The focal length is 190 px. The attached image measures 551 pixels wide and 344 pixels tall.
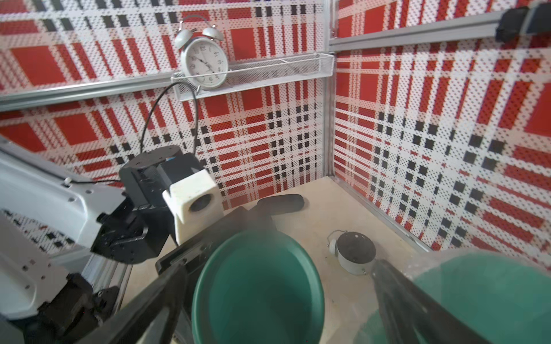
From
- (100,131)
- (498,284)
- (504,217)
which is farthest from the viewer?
(100,131)

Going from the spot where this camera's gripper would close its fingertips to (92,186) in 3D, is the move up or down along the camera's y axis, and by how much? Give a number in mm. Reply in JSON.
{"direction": "up", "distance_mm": 29}

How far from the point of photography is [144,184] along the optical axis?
0.230 meters

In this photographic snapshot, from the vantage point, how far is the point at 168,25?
19.39 inches

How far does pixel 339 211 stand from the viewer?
64.2cm

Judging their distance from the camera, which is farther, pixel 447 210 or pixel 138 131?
pixel 138 131

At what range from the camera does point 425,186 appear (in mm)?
497

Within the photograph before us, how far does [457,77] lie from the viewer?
0.371 metres

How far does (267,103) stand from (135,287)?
61.6 cm

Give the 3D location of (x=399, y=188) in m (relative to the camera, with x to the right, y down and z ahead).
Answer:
(0.361, 0.052, 0.569)

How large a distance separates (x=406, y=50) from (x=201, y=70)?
19.22 inches

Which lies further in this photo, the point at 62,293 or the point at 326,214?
the point at 326,214

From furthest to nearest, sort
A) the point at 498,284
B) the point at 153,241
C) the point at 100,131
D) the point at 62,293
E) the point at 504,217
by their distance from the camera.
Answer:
the point at 100,131, the point at 504,217, the point at 62,293, the point at 153,241, the point at 498,284

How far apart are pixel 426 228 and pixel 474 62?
38.2 centimetres

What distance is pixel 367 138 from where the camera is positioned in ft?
2.055

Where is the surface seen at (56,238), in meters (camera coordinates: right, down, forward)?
(-0.670, 0.195, 0.585)

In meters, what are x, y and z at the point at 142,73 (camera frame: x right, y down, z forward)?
(-0.359, -0.238, 0.512)

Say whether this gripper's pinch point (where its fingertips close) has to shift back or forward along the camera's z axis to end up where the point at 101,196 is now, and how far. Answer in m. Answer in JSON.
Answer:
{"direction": "forward", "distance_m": 0.161}

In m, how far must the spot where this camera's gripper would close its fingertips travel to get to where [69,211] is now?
0.293

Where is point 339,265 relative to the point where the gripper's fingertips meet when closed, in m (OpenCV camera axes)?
(0.156, 0.175, 0.387)

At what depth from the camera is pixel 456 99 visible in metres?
0.382

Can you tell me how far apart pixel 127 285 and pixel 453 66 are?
2.852 feet

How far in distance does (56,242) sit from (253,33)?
0.840 metres

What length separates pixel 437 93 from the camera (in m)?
0.409

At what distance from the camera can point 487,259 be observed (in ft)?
0.618

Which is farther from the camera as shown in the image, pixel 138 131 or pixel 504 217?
pixel 138 131

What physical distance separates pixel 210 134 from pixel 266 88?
23.6cm
